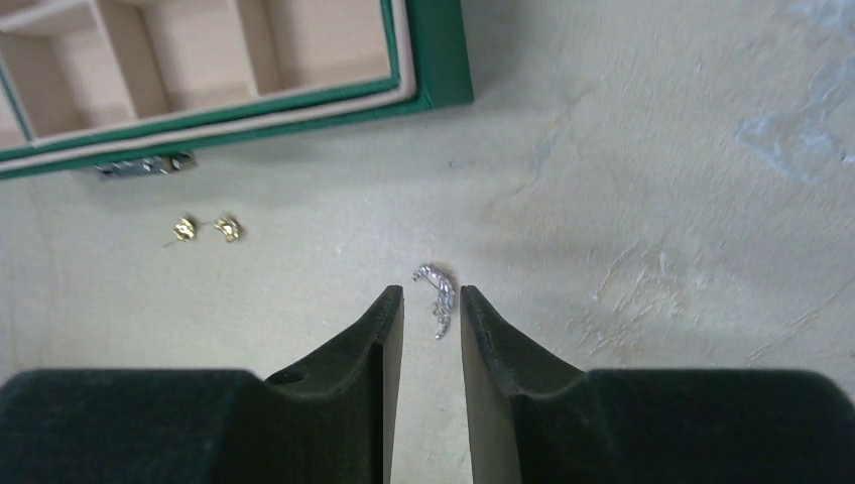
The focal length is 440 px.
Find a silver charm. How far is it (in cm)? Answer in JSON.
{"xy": [429, 274], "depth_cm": 20.1}
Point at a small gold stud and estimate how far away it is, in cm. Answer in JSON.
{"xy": [227, 224], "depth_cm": 21.9}
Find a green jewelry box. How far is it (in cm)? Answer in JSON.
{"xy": [140, 80], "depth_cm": 14.8}
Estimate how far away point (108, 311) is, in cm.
26.8
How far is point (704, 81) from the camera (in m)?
0.148
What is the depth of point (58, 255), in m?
0.264
